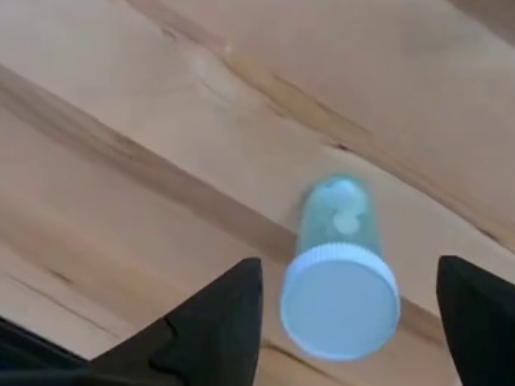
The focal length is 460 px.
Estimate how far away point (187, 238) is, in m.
0.16
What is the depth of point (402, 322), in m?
0.17
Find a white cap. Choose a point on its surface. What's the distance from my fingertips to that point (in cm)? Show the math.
Where the fingertips would meet: at (357, 274), depth ≈ 10.9 cm
White cap: at (340, 294), depth ≈ 9.9 cm
Ahead = object depth − fingertip depth = 9.9 − 10.9 = -1.0 cm
Right of the fingertips ≈ -0.5 cm
Down from the fingertips ≈ 0.3 cm
Distance = √(ahead² + right² + down²) = √((-1.0)² + (-0.5)² + 0.3²) = 1.2 cm
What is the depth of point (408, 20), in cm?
13.6
